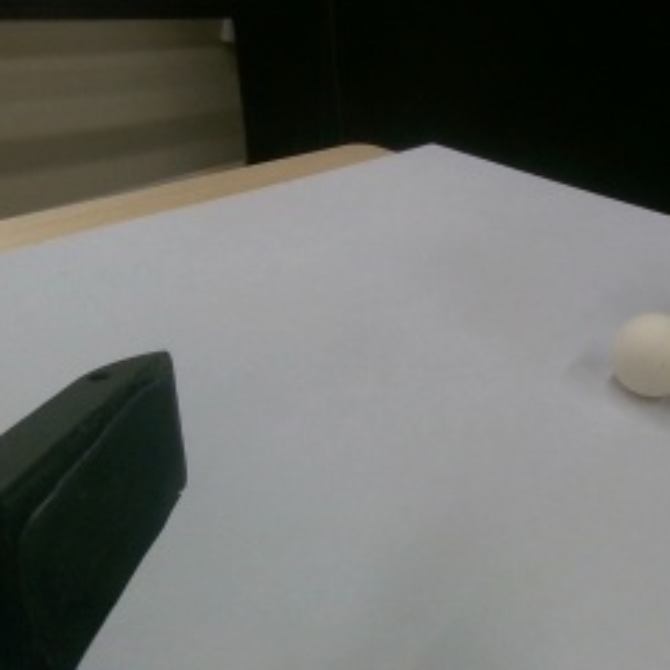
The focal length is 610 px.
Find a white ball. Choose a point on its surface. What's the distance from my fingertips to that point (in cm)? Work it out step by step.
Where the fingertips would meet: pixel (459, 375), depth ≈ 11.4 cm
White ball: pixel (657, 350), depth ≈ 27.6 cm
Forward = object depth - fingertip depth = 27.6 - 11.4 = 16.2 cm
Right of the fingertips ≈ 10.4 cm
Down from the fingertips ≈ -0.1 cm
Straight-line distance = √(forward² + right² + down²) = √(16.2² + 10.4² + (-0.1)²) = 19.3 cm
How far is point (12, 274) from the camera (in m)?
0.342
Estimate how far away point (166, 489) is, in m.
0.085
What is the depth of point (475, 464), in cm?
25.1
